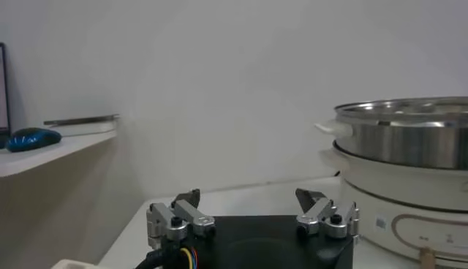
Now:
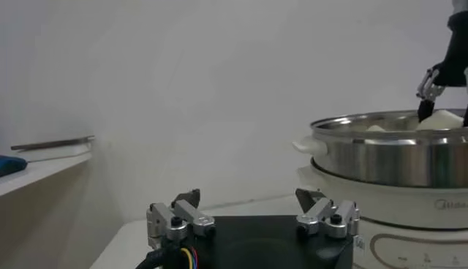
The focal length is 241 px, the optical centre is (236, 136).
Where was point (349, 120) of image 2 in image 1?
[373, 106]
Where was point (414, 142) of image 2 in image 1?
[442, 125]
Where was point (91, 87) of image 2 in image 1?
[117, 67]
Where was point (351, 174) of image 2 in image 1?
[375, 155]
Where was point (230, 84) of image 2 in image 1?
[252, 67]
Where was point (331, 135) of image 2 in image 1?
[356, 117]
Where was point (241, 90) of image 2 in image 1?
[263, 73]
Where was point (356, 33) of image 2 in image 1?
[383, 18]
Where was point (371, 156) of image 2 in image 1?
[396, 138]
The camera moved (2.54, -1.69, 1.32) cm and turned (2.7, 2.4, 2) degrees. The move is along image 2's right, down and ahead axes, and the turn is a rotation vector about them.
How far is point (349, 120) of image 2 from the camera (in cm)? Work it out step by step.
Match in image 1: (373, 106)
Lens distortion: small
With the camera's turn undone = (373, 106) rotated by (-2.7, -2.4, -2) degrees = (358, 114)
Parallax in x = 358 - 349 = 9 px, too small to triangulate
Estimated depth ≈ 52.5 cm
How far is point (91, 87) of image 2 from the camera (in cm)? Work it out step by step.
Match in image 1: (117, 67)
Lens distortion: small
With the camera's turn undone = (117, 67) rotated by (-2.7, -2.4, -2) degrees = (104, 82)
Parallax in x = 104 - 91 = 13 px
Pixels from centre = 104 - 236 = -132 px
Depth = (focal length × move right - pixels from centre × move ahead) / parallax = (241 × 2.54 - (-132) × 1.32) / 13 = (612.14 - (-174.24)) / 13 = 786.38 / 13 = 60.5 cm
